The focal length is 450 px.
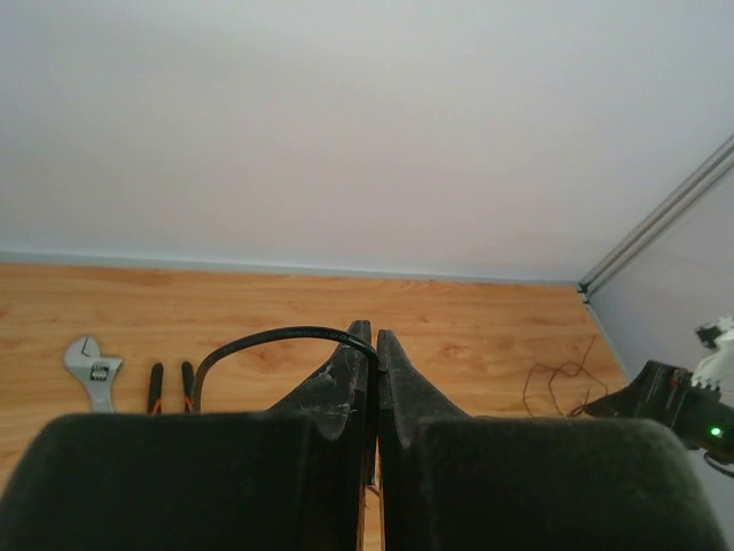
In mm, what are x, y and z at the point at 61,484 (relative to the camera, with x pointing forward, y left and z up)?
(31, 22, -14)

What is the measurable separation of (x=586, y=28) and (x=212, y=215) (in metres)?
0.55

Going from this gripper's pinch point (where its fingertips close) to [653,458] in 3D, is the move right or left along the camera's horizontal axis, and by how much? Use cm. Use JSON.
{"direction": "right", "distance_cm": 2.1}

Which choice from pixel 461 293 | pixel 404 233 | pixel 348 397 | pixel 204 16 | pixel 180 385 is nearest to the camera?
pixel 348 397

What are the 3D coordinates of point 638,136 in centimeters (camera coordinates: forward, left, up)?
(70.0, -41.7, 22.7)

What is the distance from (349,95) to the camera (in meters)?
0.55

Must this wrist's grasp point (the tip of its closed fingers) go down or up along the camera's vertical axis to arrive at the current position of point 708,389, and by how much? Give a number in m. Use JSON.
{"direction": "down", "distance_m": 0.109}

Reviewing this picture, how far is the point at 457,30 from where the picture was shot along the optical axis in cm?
51.4

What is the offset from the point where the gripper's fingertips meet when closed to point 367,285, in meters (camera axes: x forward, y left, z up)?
(0.649, 0.011, 0.008)

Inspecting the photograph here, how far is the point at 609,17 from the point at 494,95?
0.510 feet

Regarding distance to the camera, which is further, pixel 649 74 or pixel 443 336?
pixel 443 336

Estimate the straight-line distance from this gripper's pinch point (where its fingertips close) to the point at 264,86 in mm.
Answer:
463

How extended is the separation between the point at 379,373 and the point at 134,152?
570 mm

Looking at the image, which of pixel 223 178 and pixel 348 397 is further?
pixel 223 178

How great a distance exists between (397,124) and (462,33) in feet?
0.44

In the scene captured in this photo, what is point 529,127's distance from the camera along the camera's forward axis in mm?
646

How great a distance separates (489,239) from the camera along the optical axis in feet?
2.72

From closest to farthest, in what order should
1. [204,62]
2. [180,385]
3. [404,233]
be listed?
[204,62] < [180,385] < [404,233]

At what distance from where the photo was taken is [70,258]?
65.0 centimetres

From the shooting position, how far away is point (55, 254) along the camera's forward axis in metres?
0.65

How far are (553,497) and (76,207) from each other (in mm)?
711

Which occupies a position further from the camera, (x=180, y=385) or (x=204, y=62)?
(x=180, y=385)

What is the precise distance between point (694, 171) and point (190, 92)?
0.84 meters

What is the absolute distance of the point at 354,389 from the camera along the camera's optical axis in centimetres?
9.1

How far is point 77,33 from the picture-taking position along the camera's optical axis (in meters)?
0.44

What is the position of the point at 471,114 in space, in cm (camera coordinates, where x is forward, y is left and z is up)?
(60.8, -13.3, 22.5)

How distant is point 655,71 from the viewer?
2.007 ft
